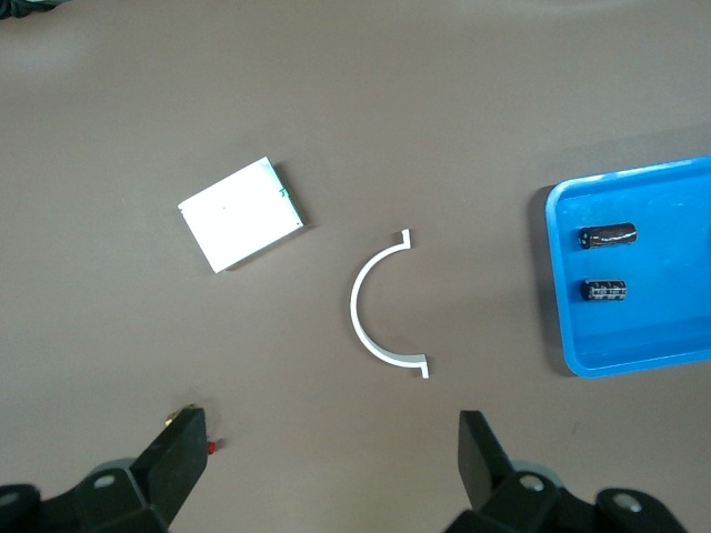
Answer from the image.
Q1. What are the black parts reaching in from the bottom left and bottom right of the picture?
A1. The gripper's fingers

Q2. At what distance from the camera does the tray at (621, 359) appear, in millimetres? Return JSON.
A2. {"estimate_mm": 574}

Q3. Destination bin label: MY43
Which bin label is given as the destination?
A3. The destination bin label is MY43.

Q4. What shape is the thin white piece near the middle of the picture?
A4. A curved arc, like a C

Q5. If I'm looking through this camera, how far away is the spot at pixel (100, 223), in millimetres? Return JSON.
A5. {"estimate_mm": 584}

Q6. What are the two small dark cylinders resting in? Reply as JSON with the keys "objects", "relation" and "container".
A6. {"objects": "two small dark cylinders", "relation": "in", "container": "blue tray"}

